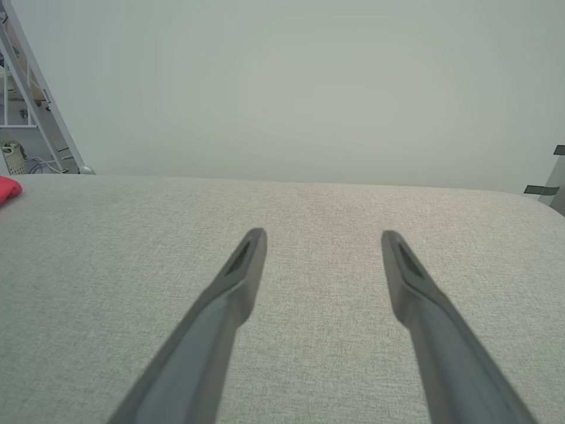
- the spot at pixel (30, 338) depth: 26 centimeters.
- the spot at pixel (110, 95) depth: 71 centimeters.
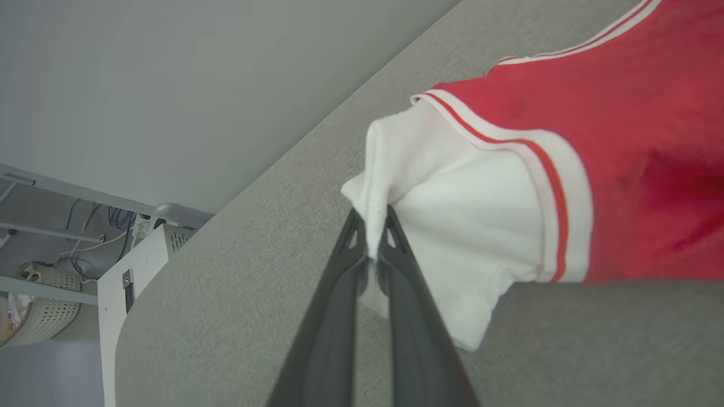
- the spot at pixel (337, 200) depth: 24 centimeters.
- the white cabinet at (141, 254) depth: 62 centimeters.
